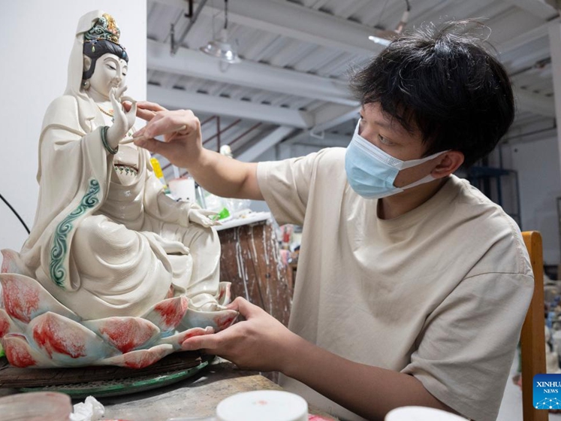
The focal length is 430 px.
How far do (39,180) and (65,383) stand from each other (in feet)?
2.05

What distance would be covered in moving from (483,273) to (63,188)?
114 cm

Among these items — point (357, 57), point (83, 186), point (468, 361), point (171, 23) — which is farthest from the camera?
point (357, 57)

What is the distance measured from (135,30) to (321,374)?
175 centimetres

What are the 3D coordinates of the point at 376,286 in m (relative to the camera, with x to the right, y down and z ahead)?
(0.28, 0.23, 1.28)

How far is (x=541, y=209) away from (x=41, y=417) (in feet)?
33.2

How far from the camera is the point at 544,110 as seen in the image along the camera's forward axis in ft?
23.7

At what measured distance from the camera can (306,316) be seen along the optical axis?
1497 millimetres

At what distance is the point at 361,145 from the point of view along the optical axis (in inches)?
50.3

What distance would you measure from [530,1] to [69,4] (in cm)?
385

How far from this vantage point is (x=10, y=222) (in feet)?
5.87

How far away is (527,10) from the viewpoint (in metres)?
4.19

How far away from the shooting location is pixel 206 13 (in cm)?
410

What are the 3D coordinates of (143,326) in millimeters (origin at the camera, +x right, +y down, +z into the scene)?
(-343, 290, 1076)

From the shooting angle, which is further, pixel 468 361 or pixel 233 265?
pixel 233 265

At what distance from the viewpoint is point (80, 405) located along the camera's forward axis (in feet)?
2.89

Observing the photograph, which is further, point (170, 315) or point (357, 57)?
point (357, 57)

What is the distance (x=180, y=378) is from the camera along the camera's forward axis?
115 centimetres

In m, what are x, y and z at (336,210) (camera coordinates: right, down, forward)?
(0.19, 0.00, 1.47)

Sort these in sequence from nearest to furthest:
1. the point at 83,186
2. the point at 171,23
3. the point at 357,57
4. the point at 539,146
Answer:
the point at 83,186 < the point at 171,23 < the point at 357,57 < the point at 539,146

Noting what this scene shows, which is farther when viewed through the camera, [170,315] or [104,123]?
[104,123]

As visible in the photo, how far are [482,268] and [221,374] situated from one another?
0.76 m

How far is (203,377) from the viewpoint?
3.94 ft
